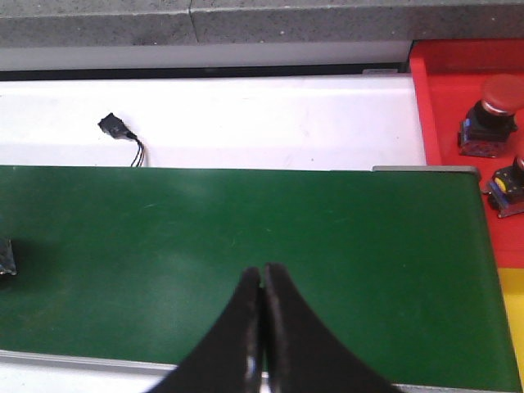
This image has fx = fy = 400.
Question: Give me the fingertip distance to the small black connector near x=110, y=124.
A: 1.6 inches
B: 6.9 inches
C: 3.3 inches
D: 14.5 inches
Answer: D: 14.5 inches

